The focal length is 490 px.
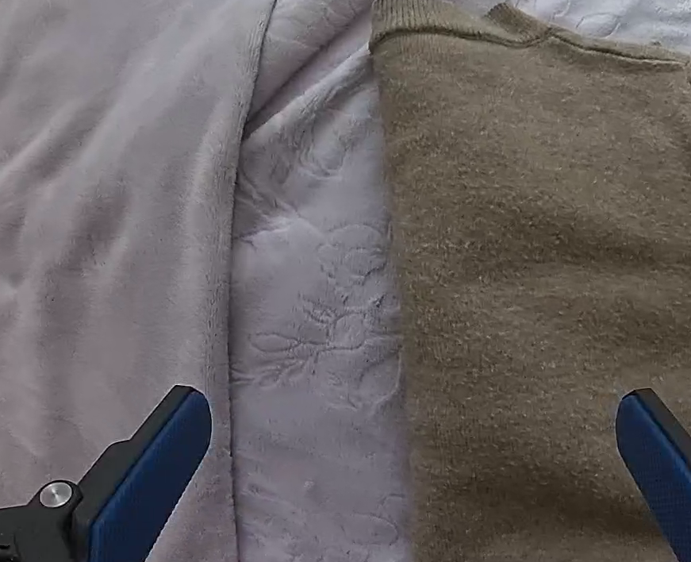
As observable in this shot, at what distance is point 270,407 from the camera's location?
0.222 meters

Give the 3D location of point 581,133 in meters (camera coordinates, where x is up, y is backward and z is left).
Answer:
(0.065, -0.193, -0.104)

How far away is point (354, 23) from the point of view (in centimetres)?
23.2

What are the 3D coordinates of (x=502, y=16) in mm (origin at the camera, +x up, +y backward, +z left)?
(136, -216, -78)

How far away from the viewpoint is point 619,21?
21.1 centimetres

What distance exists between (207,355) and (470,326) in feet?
0.404

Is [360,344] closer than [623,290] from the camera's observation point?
No

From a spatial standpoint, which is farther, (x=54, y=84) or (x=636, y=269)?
(x=54, y=84)

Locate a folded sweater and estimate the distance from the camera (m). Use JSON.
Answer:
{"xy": [589, 280], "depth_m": 0.178}

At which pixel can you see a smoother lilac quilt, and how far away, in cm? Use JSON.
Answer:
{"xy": [50, 65], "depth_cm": 25.6}

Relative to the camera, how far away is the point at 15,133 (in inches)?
10.02

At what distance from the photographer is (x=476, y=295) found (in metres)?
0.182

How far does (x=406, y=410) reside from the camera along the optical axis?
21.2 cm

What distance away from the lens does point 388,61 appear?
0.215 meters

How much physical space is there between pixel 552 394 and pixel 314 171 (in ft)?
0.477

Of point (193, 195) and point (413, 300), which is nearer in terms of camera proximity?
point (413, 300)

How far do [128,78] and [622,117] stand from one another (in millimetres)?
265

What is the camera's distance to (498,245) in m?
0.184

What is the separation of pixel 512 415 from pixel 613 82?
164 millimetres
